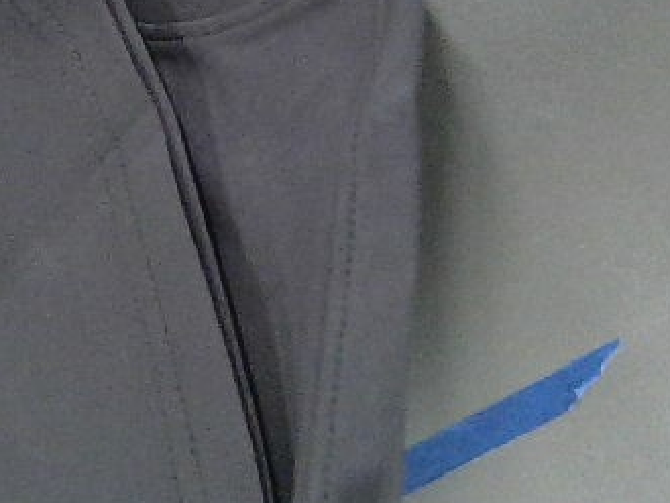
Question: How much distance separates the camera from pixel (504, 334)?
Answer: Around 24 cm.

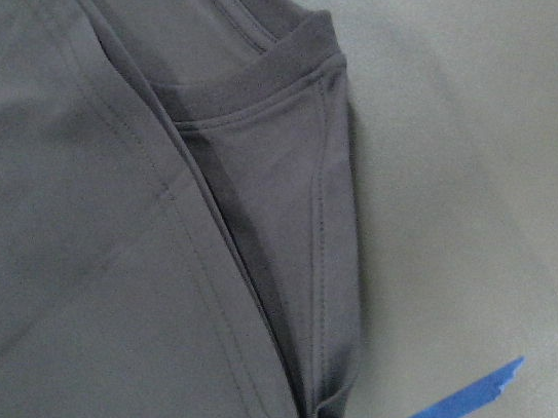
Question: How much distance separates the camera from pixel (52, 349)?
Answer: Around 23 cm.

